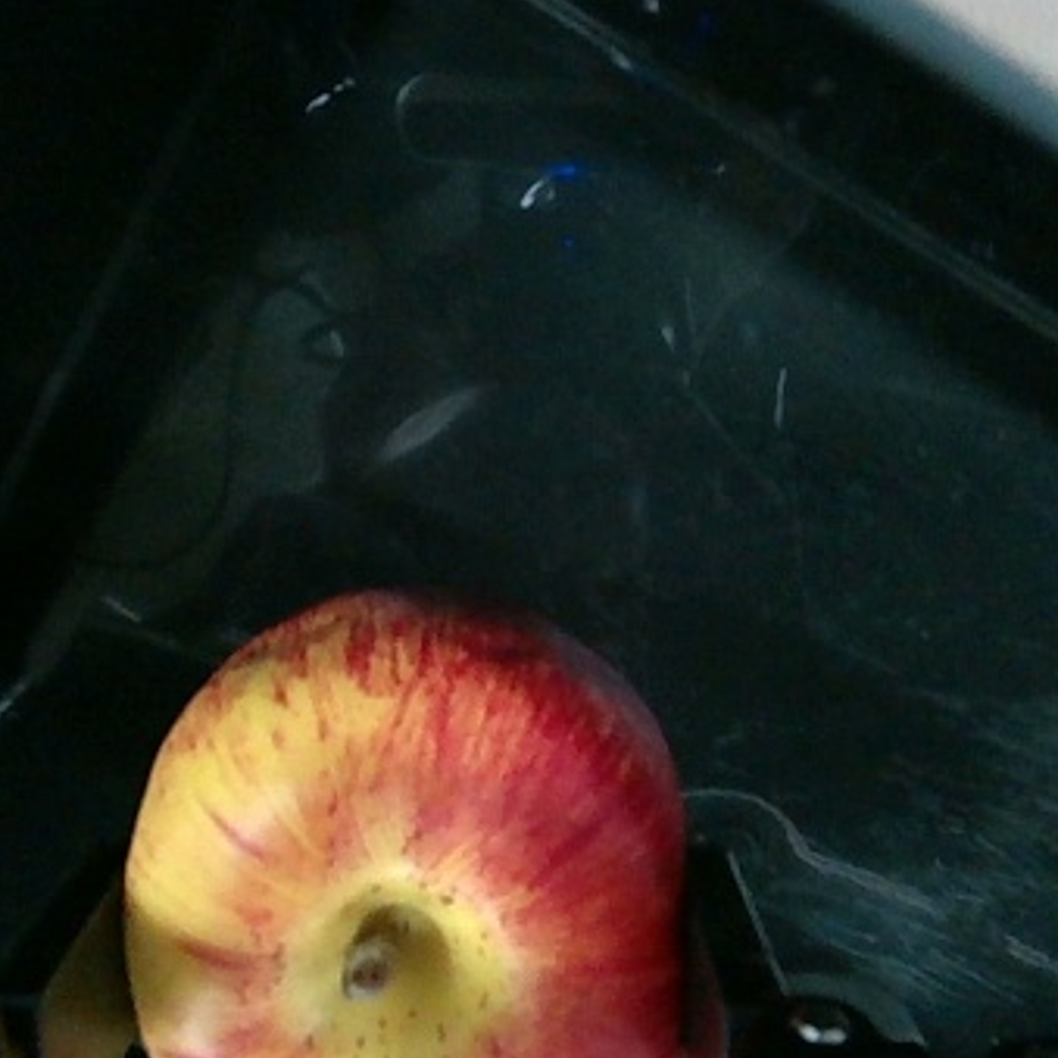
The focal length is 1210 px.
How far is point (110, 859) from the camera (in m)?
0.15
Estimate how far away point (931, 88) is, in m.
0.12
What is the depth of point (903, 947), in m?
0.23
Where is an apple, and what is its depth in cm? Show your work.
Position in the image: (407, 847)
Edges: (126, 905), (678, 905)
Apparent size = 678 - 126 = 552 px
Physical size ≈ 6.3 cm
Depth = focal length · physical size / apparent size = 1210 · 6.3 / 552 = 13.8 cm
